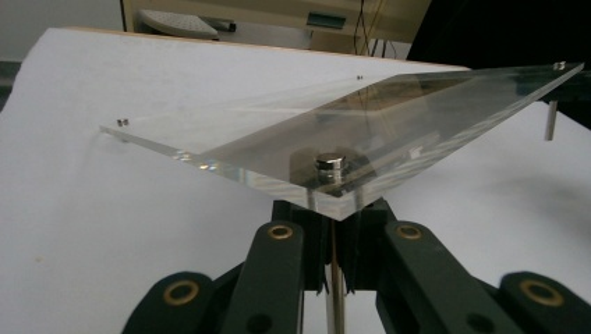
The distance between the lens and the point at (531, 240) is 10.4 in.
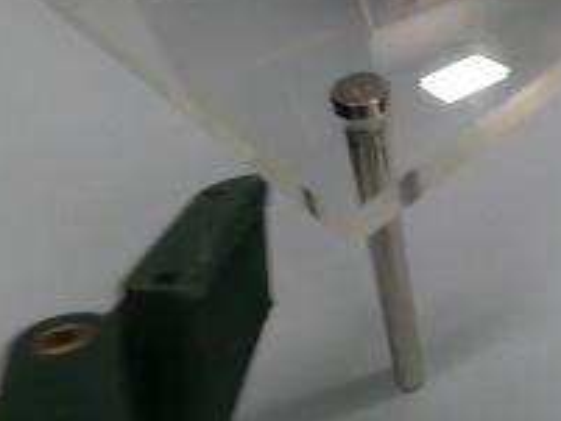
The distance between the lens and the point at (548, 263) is 5.2 in.
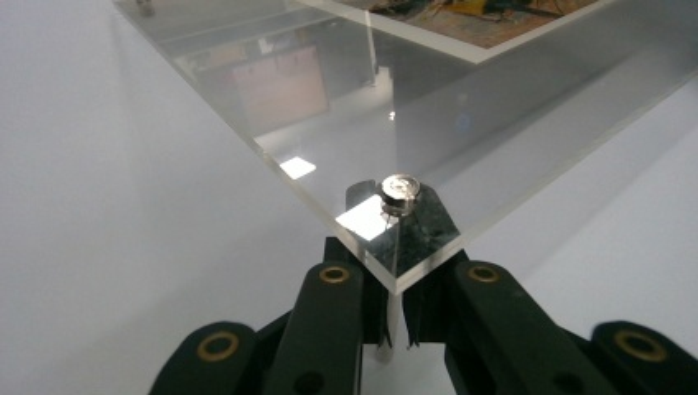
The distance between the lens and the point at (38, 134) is 6.1 in.
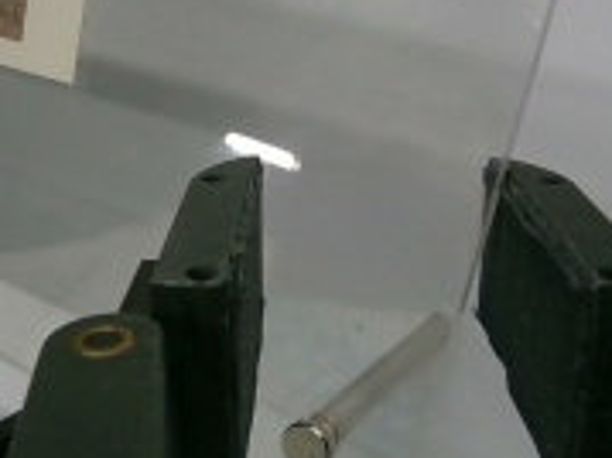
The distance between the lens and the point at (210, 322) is 3.1 in.
